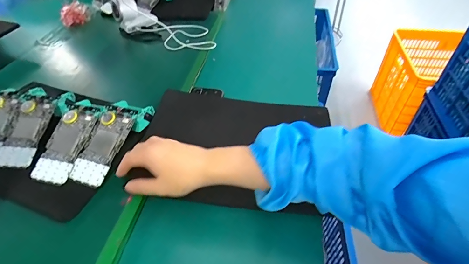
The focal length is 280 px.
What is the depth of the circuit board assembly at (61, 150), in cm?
48.7
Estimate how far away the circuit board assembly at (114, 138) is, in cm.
48.5
